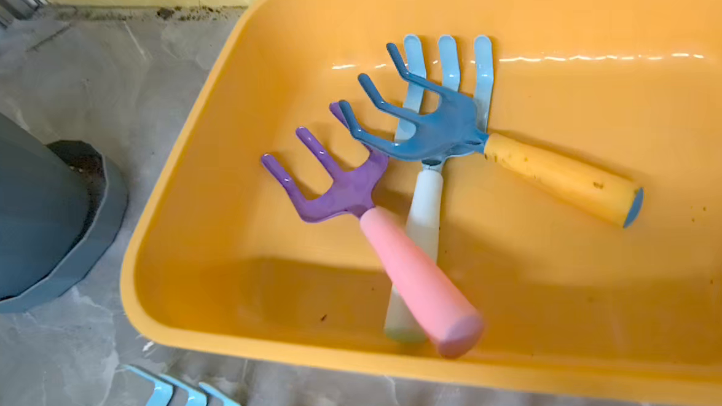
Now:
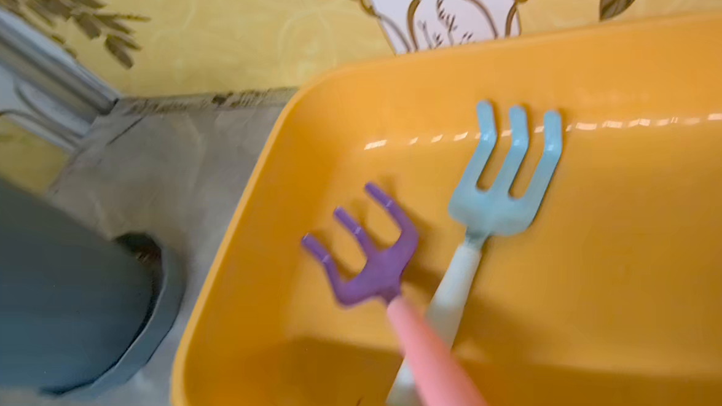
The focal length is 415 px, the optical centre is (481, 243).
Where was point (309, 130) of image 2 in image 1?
[269, 41]
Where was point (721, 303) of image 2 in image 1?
[677, 222]
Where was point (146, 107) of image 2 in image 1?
[76, 14]
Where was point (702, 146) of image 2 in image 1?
[667, 83]
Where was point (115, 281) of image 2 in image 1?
[48, 186]
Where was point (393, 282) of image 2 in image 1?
[363, 200]
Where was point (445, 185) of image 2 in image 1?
[417, 109]
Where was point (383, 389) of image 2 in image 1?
[349, 304]
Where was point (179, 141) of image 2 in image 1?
[119, 52]
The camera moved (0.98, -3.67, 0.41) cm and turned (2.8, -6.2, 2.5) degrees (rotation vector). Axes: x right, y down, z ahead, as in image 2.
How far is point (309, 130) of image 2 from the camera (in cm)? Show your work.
In image 1: (269, 41)
Lens distortion: small, but non-square pixels can throw off triangulation
Depth by eye: about 31.6 cm
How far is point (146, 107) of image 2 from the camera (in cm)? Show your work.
In image 1: (76, 14)
Lens distortion: small, but non-square pixels can throw off triangulation
Depth by eye: about 50.0 cm
